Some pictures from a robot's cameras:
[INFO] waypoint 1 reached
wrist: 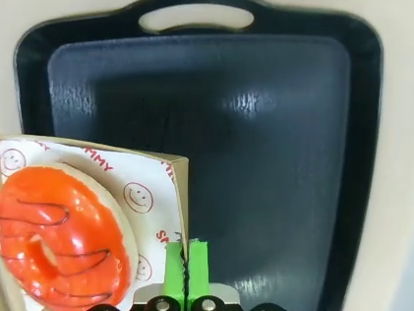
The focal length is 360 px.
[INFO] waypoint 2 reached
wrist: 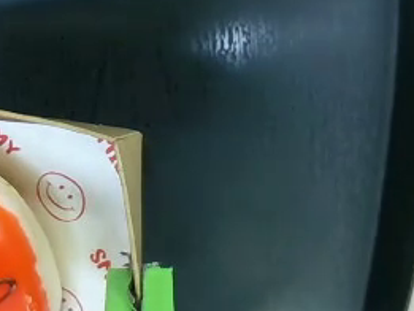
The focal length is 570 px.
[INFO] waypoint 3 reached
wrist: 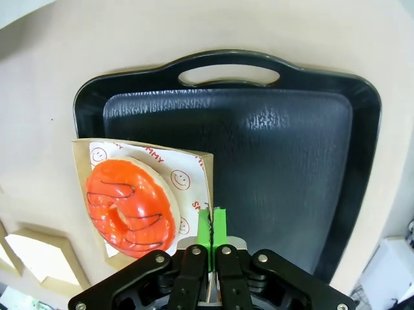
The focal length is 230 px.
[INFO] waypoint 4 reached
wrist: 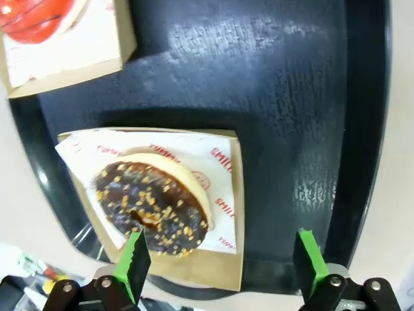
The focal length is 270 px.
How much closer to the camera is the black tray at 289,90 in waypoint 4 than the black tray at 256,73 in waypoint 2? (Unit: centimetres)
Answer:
13.0 cm
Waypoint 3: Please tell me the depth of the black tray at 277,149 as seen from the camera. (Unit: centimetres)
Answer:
22.0 cm
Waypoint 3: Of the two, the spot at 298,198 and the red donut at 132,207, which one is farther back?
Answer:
The spot at 298,198
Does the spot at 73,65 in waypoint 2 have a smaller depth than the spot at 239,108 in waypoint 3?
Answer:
No
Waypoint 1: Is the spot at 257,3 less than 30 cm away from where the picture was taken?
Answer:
Yes
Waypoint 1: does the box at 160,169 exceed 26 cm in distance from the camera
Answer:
No
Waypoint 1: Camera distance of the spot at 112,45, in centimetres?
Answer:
26.7 cm
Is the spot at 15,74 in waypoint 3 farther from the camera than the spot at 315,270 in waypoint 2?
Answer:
No
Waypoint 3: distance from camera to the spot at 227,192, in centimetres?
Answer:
24.1 cm
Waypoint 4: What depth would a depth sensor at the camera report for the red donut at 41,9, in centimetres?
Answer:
13.1 cm
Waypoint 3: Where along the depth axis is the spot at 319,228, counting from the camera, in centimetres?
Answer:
25.5 cm
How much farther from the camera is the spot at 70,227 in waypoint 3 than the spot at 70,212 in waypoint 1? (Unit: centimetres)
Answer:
14.0 cm
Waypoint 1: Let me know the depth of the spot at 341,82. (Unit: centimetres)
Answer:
28.0 cm
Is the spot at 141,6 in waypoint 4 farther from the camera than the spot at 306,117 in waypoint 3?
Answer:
No
